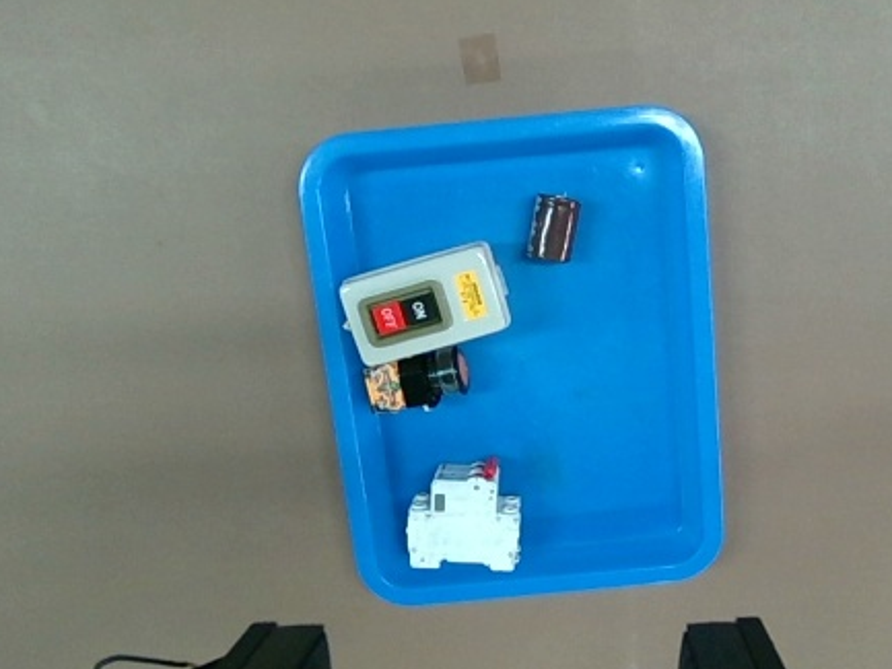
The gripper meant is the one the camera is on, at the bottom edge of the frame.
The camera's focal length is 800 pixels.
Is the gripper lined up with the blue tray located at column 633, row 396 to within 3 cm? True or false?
false
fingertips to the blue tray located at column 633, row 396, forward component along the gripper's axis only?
The blue tray located at column 633, row 396 is 41 cm ahead.
